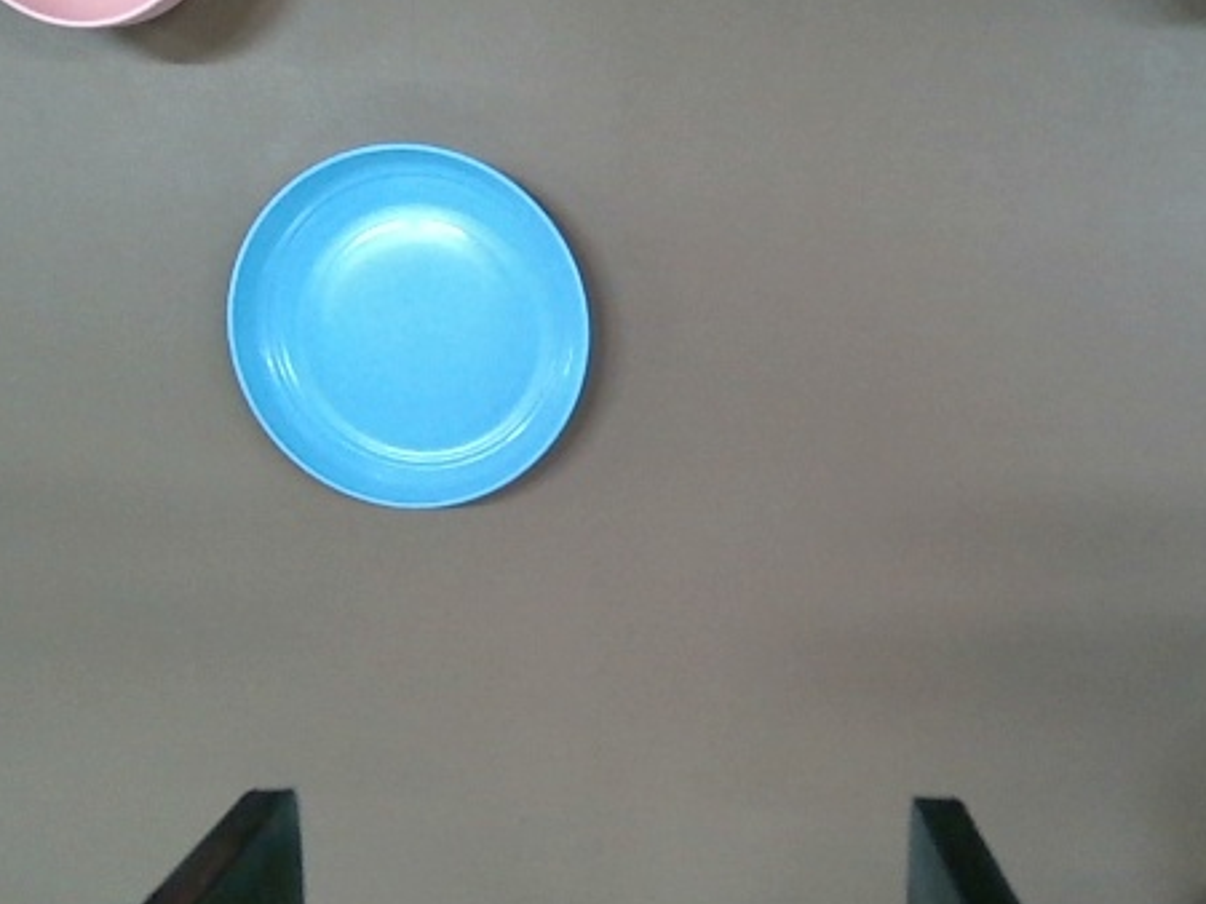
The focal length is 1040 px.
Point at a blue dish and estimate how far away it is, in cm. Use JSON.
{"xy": [405, 308], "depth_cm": 57.9}
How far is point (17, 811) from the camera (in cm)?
65.0
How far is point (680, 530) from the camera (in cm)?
60.5
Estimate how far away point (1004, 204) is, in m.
0.567
